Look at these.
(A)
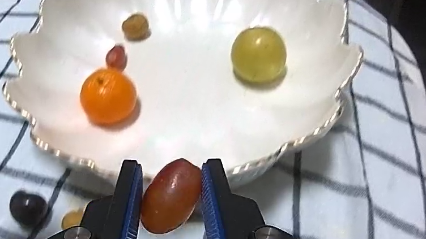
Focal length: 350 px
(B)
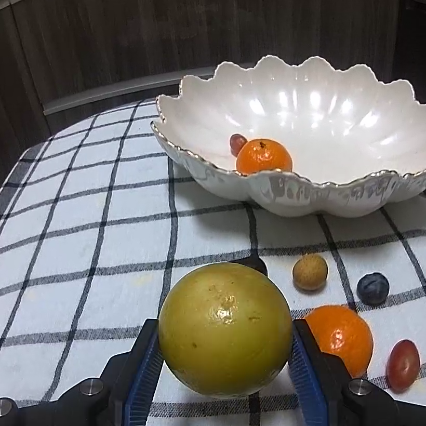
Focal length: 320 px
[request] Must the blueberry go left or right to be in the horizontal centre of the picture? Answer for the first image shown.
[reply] Right.
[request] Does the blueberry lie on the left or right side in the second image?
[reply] Right.
